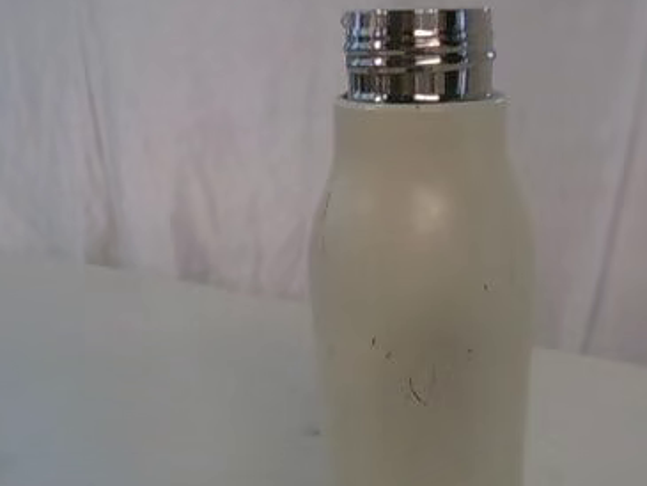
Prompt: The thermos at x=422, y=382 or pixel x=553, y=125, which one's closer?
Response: The thermos at x=422, y=382

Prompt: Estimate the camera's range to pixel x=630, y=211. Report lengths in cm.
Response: About 47.6 centimeters

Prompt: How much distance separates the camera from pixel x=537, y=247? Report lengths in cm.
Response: About 52.0 centimeters

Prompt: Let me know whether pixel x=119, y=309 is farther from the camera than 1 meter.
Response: Nope

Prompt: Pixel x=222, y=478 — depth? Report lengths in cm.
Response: About 36.9 centimeters

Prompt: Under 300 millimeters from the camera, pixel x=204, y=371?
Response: Nope

